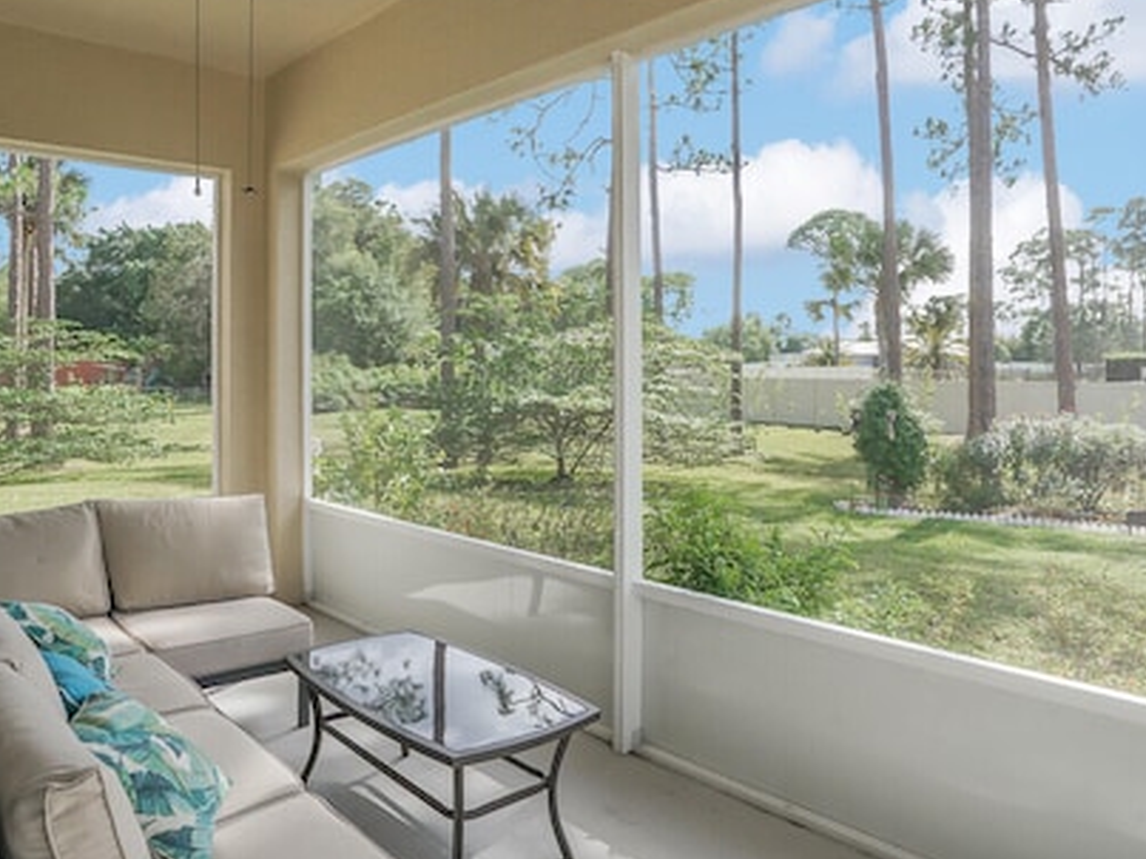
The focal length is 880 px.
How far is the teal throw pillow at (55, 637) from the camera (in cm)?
223.2
